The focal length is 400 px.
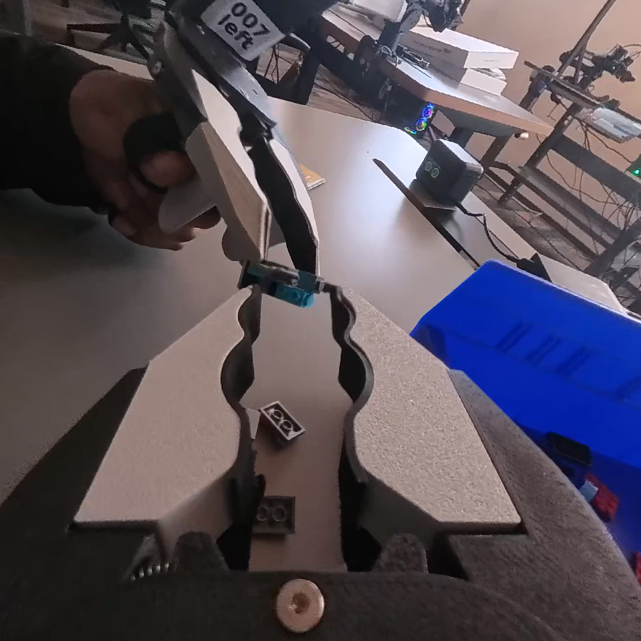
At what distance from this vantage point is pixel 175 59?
180 mm

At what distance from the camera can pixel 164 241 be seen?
0.851 feet

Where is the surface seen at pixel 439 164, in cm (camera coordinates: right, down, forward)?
(16.0, -21.5, 57.0)

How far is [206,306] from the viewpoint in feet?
0.884

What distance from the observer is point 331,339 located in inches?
11.60

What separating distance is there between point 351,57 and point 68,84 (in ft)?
4.494

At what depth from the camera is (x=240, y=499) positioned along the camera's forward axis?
0.072 meters

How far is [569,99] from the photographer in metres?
2.682

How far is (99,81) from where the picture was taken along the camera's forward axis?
0.726 ft

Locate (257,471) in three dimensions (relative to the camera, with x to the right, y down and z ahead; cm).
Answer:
(-3.3, 7.7, 20.2)

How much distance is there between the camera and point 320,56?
1.492m

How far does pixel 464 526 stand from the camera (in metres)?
0.065

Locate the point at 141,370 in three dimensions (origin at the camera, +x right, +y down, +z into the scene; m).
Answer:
(-0.042, 0.012, 0.092)
